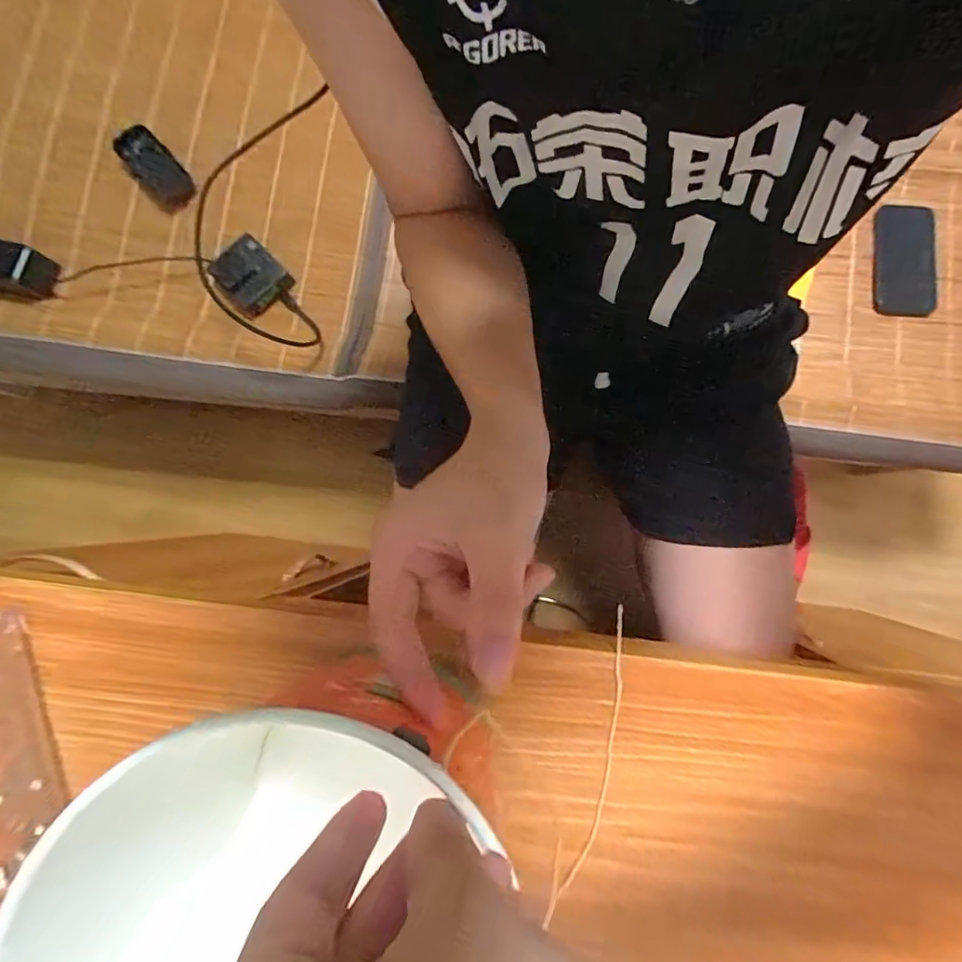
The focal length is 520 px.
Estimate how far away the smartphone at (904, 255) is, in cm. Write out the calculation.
Edge pixels: (905, 205), (904, 317)
Real size across the view ≈ 15.0 cm
Size in the image = sqrt((905 - 904)^2 + (317 - 205)^2) = 112 px
Depth = focal length * real size / size in the image = 520 * 15.0 / 112 = 69.6 cm
